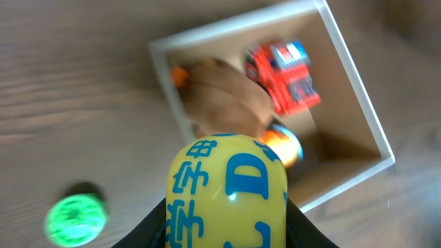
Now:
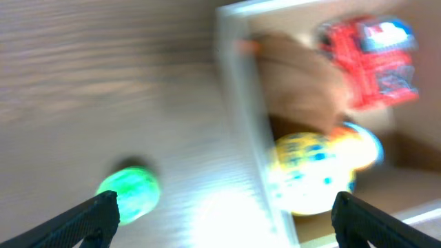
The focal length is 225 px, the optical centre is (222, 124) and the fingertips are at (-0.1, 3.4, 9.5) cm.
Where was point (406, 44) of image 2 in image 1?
[304, 60]
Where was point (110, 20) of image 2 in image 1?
[56, 55]
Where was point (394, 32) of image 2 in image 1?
[295, 50]
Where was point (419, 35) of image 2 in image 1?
[313, 52]
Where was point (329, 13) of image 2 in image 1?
[250, 39]
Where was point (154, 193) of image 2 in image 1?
[99, 216]
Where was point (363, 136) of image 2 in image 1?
[288, 138]
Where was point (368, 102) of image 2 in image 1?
[287, 109]
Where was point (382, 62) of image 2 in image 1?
[291, 76]
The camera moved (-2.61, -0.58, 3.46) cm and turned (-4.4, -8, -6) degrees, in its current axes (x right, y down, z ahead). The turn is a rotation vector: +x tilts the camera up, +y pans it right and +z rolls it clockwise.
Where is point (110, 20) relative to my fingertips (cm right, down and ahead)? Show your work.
Same point in image 1: (56, 55)
Lens distortion: small
Without the rotation = (56, 55) rotated by (4.4, 8, 6) degrees = (105, 28)
Parallax in y = 28 - 20 = 8 px, too small to triangulate
Depth ≈ 25.1 cm
Right of the camera ≈ -12.6 cm
Down from the camera ≈ -11.8 cm
Offset = (right, down, depth) - fingertips = (-12.6, -11.8, 25.1) - (-0.1, 3.4, 9.5) = (-12.5, -15.2, 15.6) cm
Between the fingers? no
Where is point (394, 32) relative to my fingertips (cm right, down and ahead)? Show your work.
Same point in image 1: (295, 50)
Lens distortion: small
Without the rotation = (295, 50) rotated by (4.4, 8, 6) degrees = (344, 36)
Parallax in x = 344 - 394 = -50 px
Pixels from centre = 344 - 222 = 122 px
Depth = (focal length · move right - pixels from centre · move ahead) / parallax = (225 · (-2.61) - 122 · 3.46) / (-50) = (-587.25 - 422.12) / (-50) = -1009.37 / (-50) = 20.2 cm
Right of the camera ≈ 15.7 cm
Down from the camera ≈ -8.4 cm
Offset = (right, down, depth) - fingertips = (15.7, -8.4, 20.2) - (-0.1, 3.4, 9.5) = (15.8, -11.8, 10.7) cm
Between the fingers? no
